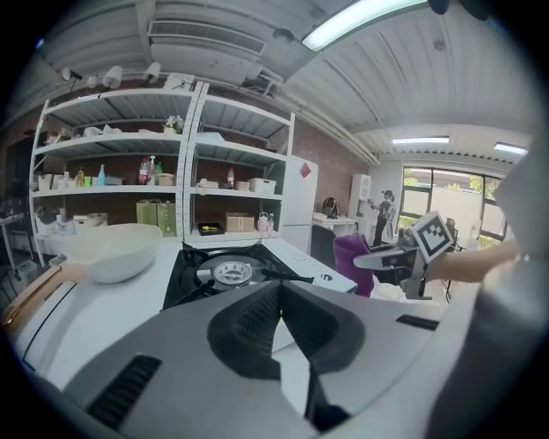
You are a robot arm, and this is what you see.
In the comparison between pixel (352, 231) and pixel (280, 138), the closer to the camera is pixel (280, 138).
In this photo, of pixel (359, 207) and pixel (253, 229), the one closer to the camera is pixel (253, 229).
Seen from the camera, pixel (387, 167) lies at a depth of 3.36m.
